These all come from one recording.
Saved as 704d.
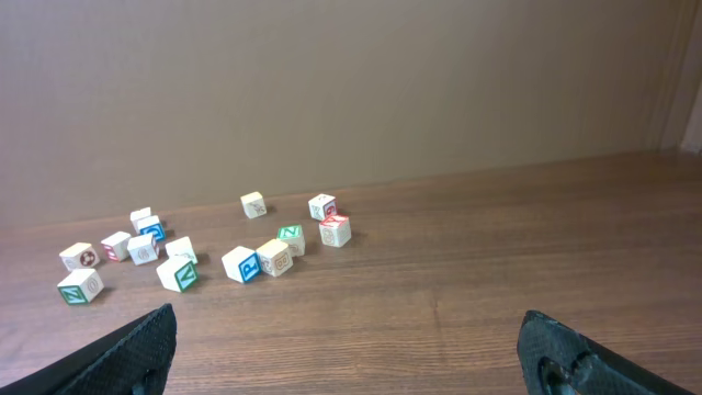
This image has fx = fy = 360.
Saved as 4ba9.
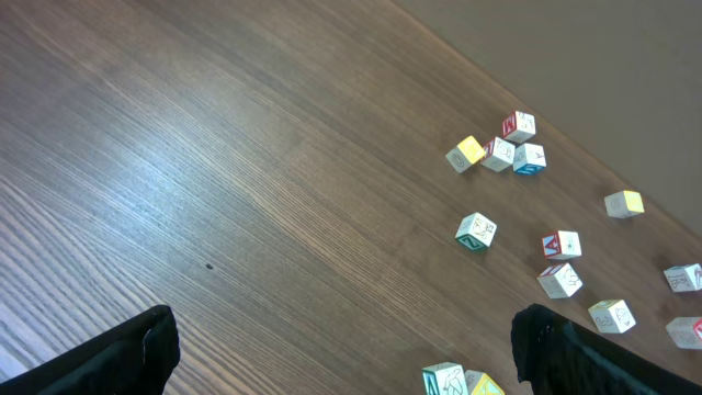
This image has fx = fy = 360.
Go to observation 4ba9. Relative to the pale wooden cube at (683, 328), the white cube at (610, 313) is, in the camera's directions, 4.7 inches left, 1.2 inches up and 1.4 inches back.
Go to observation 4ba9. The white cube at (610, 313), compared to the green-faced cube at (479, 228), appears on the right side in the image.
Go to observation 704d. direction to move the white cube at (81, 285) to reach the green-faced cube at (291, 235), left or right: right
